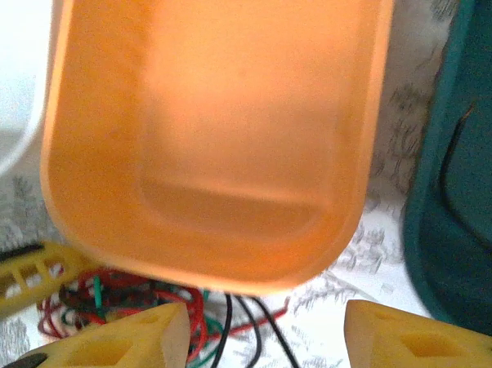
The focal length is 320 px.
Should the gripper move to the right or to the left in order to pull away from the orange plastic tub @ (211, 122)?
right

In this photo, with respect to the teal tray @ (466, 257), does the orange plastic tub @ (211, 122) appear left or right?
left

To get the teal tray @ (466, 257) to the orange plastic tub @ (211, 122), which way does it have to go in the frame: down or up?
up

